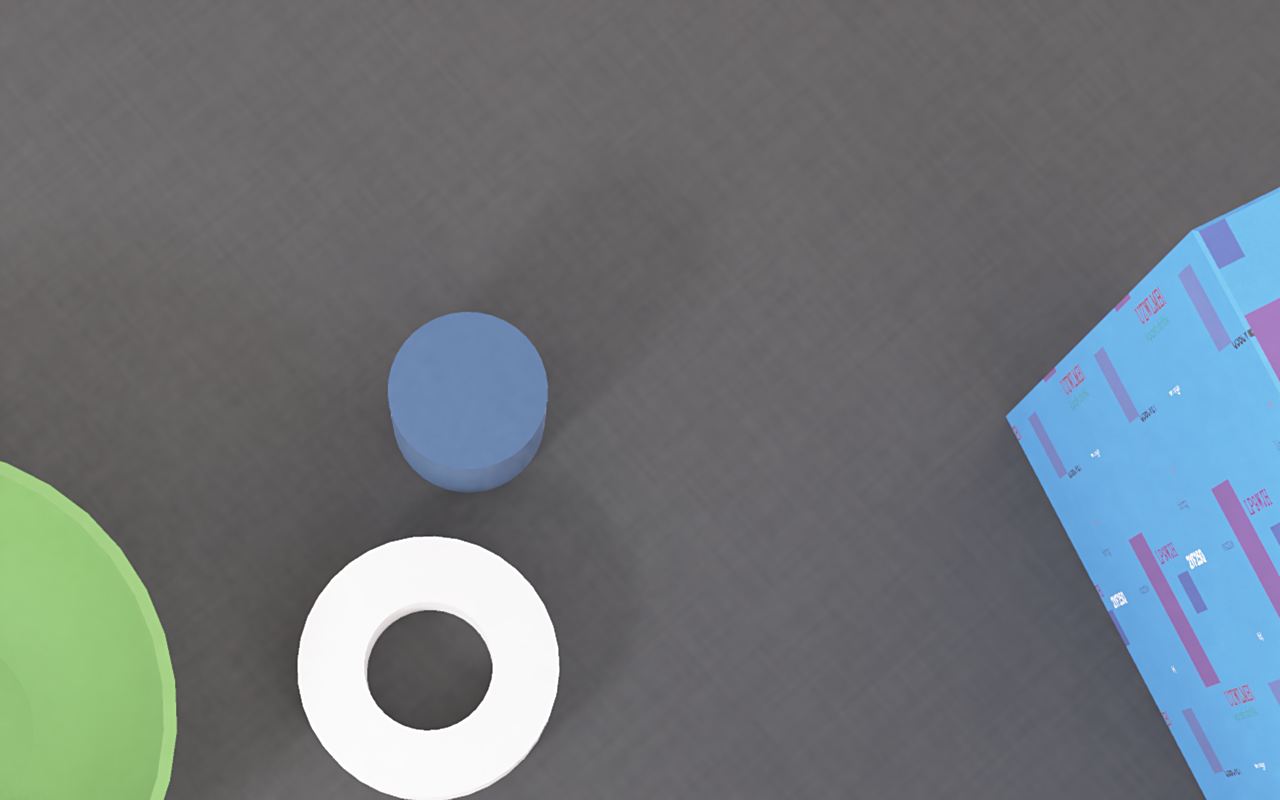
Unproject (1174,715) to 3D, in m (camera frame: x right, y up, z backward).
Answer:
(0.135, -0.079, -0.741)

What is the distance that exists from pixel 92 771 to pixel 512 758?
4.09 inches

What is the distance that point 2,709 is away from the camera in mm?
735

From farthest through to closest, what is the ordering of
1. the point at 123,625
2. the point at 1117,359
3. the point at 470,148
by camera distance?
the point at 470,148, the point at 123,625, the point at 1117,359

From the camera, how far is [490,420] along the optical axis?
71.9cm

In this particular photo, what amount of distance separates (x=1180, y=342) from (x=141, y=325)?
0.286 m

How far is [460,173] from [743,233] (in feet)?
0.248

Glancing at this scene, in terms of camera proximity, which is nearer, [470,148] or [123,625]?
[123,625]

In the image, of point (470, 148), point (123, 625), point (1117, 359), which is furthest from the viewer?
point (470, 148)

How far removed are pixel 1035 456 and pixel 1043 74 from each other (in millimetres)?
105

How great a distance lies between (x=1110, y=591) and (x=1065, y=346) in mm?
67

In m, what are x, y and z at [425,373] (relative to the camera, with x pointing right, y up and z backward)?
(-0.052, 0.006, -0.720)

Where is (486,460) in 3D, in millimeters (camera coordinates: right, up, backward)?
(-37, -15, -717)

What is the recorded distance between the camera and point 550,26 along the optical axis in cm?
77.8

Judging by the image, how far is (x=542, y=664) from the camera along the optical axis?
0.729 metres

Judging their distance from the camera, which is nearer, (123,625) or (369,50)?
(123,625)

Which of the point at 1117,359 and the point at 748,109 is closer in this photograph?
the point at 1117,359

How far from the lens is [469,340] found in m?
0.722

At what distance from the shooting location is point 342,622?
2.388ft

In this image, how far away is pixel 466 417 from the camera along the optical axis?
2.358 feet

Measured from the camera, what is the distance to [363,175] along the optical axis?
768 mm

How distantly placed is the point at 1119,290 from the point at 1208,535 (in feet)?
0.467

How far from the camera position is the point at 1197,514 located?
2.112 feet
